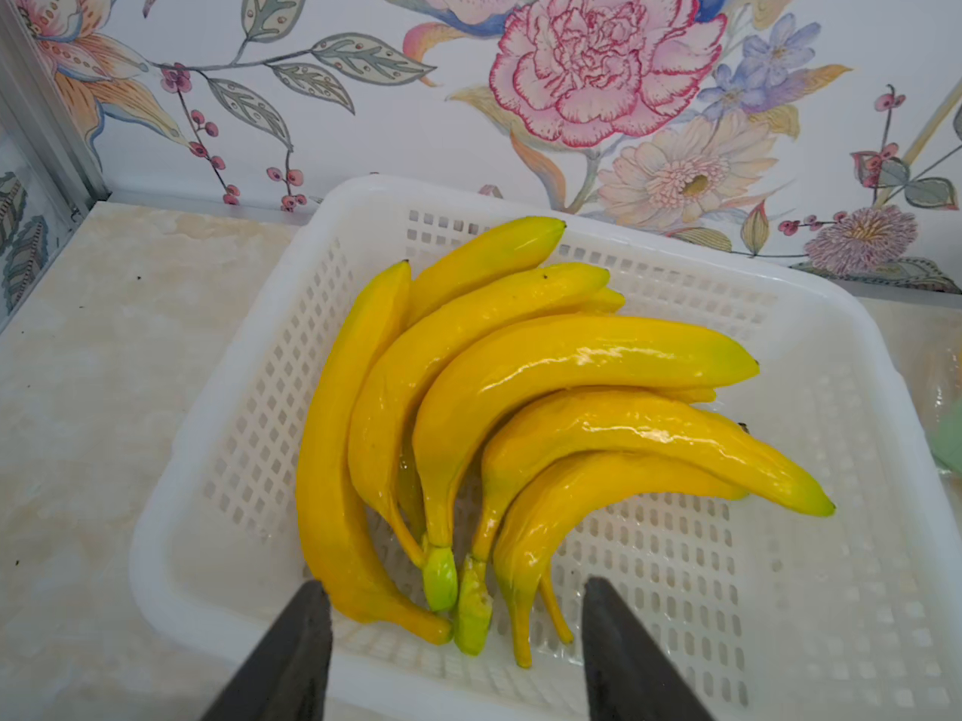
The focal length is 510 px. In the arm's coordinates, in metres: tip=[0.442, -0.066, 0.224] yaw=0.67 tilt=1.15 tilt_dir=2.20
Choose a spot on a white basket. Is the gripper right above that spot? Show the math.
White basket: pixel (820, 625)
Going straight down, the gripper lands at: (427, 681)
Error right in the image ~ 0.207 m
Error up in the image ~ 0.031 m
Image right, in the arm's axes = (cos(yaw), sin(yaw)) = (cos(0.67), sin(0.67)) = (0.784, 0.621)
Image up, in the arm's axes = (-sin(yaw), cos(yaw)) = (-0.621, 0.784)
Move = error right * image right + error up * image up = 0.207 * (0.784, 0.621) + 0.031 * (-0.621, 0.784) = (0.143, 0.153) m
New position = tip + move = (0.442, -0.066) + (0.143, 0.153) = (0.585, 0.087) m
Length of the move = sqrt(0.143**2 + 0.153**2) = 0.209 m
Lined up (within 0.02 m)? 0.209 >= 0.02, so no
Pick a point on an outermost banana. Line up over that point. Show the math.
Outermost banana: pixel (533, 358)
Going straight down, the gripper lands at: (427, 681)
Error right in the image ~ 0.045 m
Error up in the image ~ 0.123 m
Image right, in the arm's axes = (cos(yaw), sin(yaw)) = (cos(0.67), sin(0.67)) = (0.784, 0.621)
Image up, in the arm's axes = (-sin(yaw), cos(yaw)) = (-0.621, 0.784)
Move = error right * image right + error up * image up = 0.045 * (0.784, 0.621) + 0.123 * (-0.621, 0.784) = (-0.041, 0.124) m
New position = tip + move = (0.442, -0.066) + (-0.041, 0.124) = (0.401, 0.058) m
Length of the move = sqrt((-0.041)**2 + 0.124**2) = 0.131 m
Lined up to begin with (within 0.02 m)? 0.131 >= 0.02, so no
